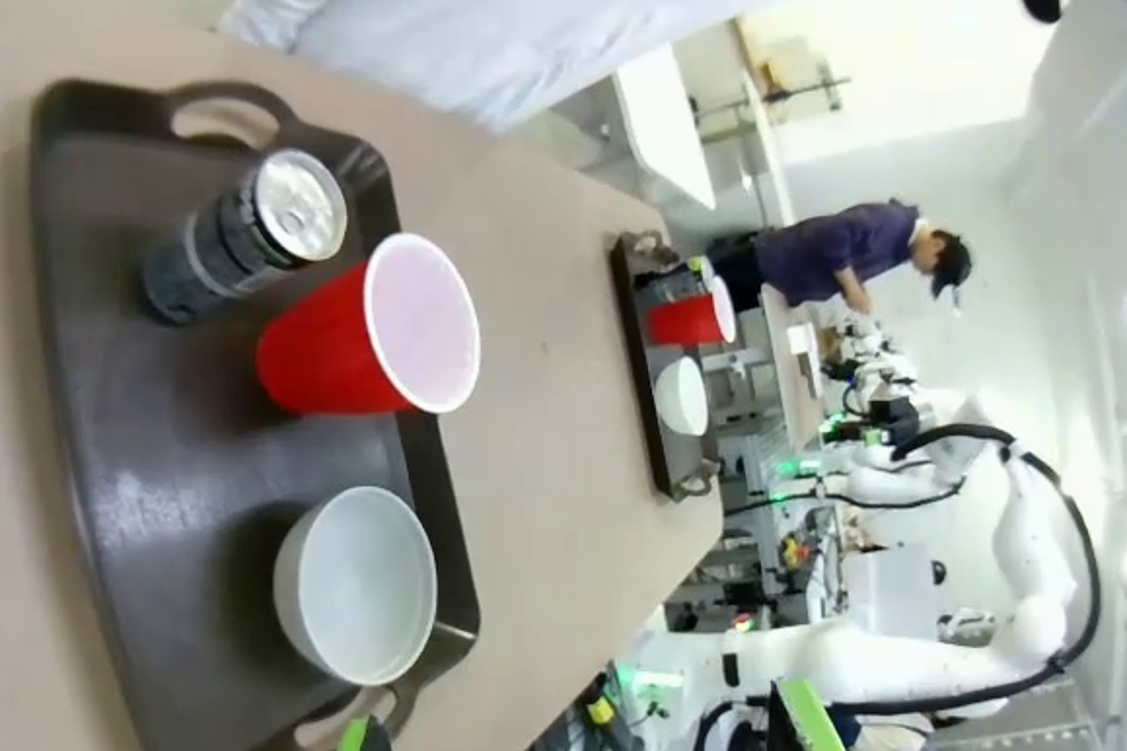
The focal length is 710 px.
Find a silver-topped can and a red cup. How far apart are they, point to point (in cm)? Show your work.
Silver-topped can: at (281, 220), depth ≈ 27.7 cm
Red cup: at (376, 341), depth ≈ 33.9 cm
Difference across the image ≈ 5.4 cm
Depth difference = 33.9 - 27.7 = 6.2 cm
Total distance = √(difference across the image² + depth difference²) = √(5.4² + 6.2²) = 8.2 cm
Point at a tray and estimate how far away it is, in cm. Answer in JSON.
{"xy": [189, 471], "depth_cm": 34.4}
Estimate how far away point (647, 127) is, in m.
1.301
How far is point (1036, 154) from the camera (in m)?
3.248
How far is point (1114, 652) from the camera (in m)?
3.178
